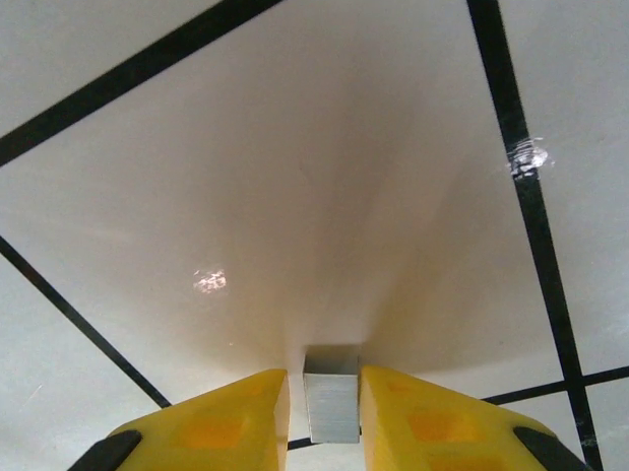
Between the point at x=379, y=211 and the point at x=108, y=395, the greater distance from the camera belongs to the point at x=108, y=395.
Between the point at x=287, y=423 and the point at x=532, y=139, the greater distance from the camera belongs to the point at x=287, y=423.
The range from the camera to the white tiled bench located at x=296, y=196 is 7 centimetres.
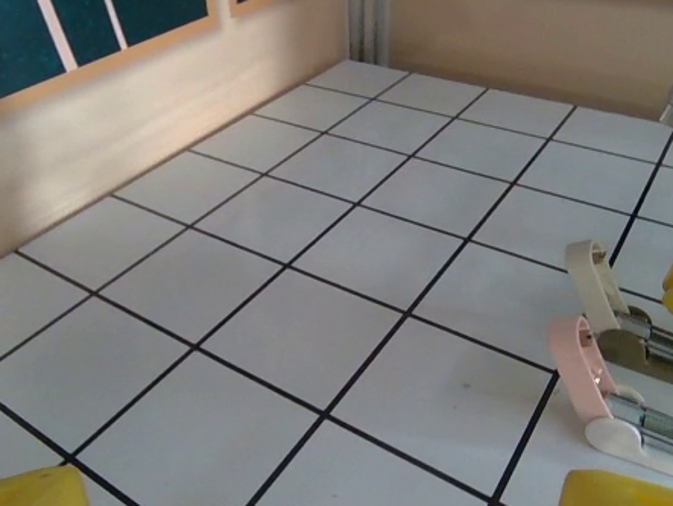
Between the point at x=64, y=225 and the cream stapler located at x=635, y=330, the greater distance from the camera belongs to the point at x=64, y=225.
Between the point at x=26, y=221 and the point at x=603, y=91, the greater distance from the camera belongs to the point at x=603, y=91.
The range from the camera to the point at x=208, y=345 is 38 centimetres.
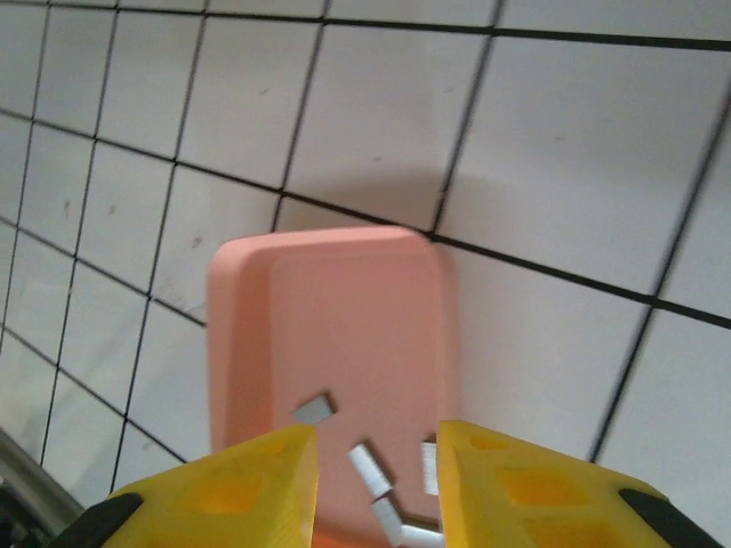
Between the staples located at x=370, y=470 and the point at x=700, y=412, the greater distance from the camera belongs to the staples located at x=370, y=470.
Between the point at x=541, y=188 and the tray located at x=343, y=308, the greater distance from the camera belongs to the tray located at x=343, y=308.
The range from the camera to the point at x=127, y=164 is 34 centimetres.
